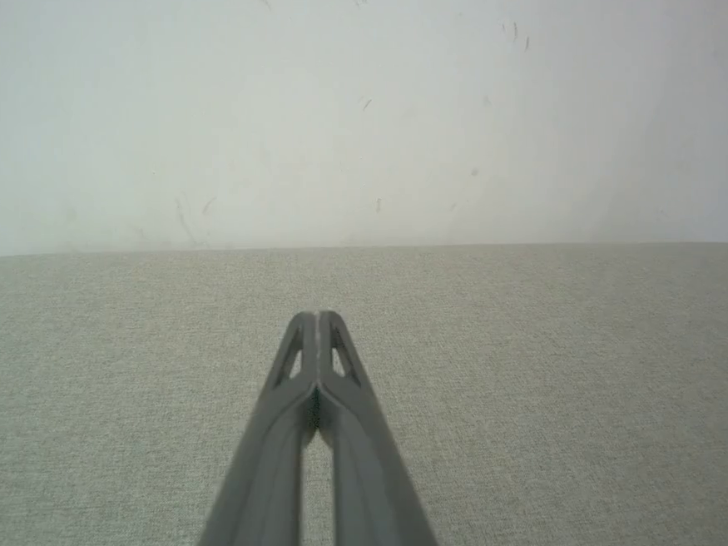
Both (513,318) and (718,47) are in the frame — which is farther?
(718,47)

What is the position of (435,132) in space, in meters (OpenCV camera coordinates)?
(0.089, -0.177, 0.515)

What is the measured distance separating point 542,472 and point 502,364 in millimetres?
76

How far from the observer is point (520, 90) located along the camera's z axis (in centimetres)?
50.3

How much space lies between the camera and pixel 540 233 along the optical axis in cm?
63.2

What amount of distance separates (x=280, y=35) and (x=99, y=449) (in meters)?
0.416

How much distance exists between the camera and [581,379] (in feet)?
0.924

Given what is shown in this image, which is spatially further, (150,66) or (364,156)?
(364,156)

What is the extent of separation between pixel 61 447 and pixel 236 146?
1.221 feet

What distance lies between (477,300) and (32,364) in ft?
1.101

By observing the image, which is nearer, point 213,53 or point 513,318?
point 513,318

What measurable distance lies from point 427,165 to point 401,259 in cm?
18.6

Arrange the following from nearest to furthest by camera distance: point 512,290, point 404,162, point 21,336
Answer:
1. point 21,336
2. point 512,290
3. point 404,162

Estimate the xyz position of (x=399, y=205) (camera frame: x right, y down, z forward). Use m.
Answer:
(0.048, -0.093, 0.566)

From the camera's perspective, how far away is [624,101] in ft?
1.751

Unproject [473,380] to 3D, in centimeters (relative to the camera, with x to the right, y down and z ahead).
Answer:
(7.0, 7.0, 27.1)

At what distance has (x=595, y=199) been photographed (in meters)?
0.613

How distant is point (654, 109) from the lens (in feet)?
1.789

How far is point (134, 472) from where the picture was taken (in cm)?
20.1

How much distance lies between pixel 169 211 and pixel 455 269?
14.56 inches

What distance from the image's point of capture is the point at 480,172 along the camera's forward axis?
1.831ft

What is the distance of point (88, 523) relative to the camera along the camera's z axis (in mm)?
180

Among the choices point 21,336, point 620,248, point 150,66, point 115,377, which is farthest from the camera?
point 620,248
